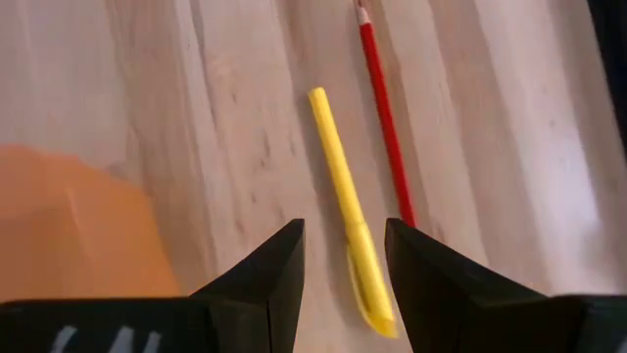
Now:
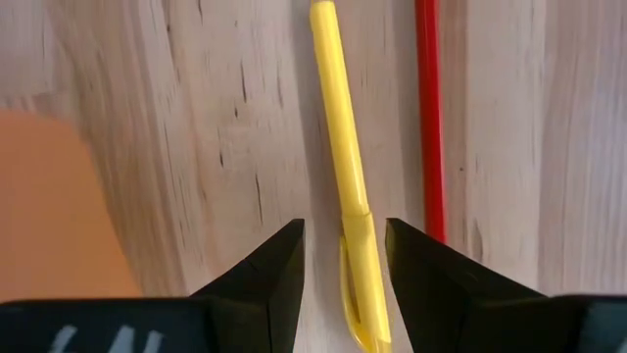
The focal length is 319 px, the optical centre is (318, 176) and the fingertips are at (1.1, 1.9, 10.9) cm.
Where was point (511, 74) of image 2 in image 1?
[437, 120]
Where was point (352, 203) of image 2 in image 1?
[352, 215]
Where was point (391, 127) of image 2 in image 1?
[370, 164]
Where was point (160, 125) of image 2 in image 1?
[206, 179]
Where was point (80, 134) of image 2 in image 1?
[143, 190]
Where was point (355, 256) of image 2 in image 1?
[359, 257]
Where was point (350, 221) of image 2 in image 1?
[351, 229]
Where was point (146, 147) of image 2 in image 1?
[194, 196]
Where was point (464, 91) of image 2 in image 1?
[412, 135]
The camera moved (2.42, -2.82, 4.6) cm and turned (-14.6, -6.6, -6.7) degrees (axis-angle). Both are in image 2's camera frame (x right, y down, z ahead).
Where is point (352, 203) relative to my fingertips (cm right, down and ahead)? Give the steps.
Match in image 1: (352, 215)
Lens distortion: small
Corrected for the turn = (352, 215) rotated by (14.6, 6.6, 6.7) degrees = (390, 139)
Disparity in y = 139 - 203 = -64 px
Pixels from centre = 139 - 176 = -37 px
Depth = (focal length * move down - pixels from centre * move ahead) / disparity = (319 * (-2.82) - (-37) * 4.6) / (-64) = (-899.58 - (-170.2)) / (-64) = -729.38 / (-64) = 11.4 cm
Right of the camera = (x - centre x) * depth / focal length = (352 - 318) * 11.4 / 319 = 1.2 cm
Down from the camera = (y - centre y) * depth / focal length = (203 - 176) * 11.4 / 319 = 1.0 cm
From the fingertips = (right, down, depth) - fingertips = (1.2, 1.0, 11.4) - (1.1, 1.9, 10.9) = (0.1, -0.9, 0.5) cm
Would closing now pinch that exact spot? maybe
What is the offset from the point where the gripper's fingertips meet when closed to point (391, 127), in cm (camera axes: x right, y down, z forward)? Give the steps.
Match in image 1: (370, 164)
Lens distortion: small
Corrected for the turn = (370, 164) rotated by (14.6, 6.6, 6.7) degrees = (418, 88)
Disparity in y = 88 - 127 = -39 px
Pixels from centre = 88 - 176 = -88 px
Depth = (focal length * move down - pixels from centre * move ahead) / disparity = (319 * (-2.82) - (-88) * 4.6) / (-39) = (-899.58 - (-404.8)) / (-39) = -494.78 / (-39) = 12.7 cm
Right of the camera = (x - centre x) * depth / focal length = (391 - 318) * 12.7 / 319 = 2.9 cm
Down from the camera = (y - centre y) * depth / focal length = (127 - 176) * 12.7 / 319 = -2.0 cm
From the fingertips = (right, down, depth) - fingertips = (2.9, -2.0, 12.7) - (1.1, 1.9, 10.9) = (1.8, -3.9, 1.8) cm
Would closing now pinch that exact spot? no
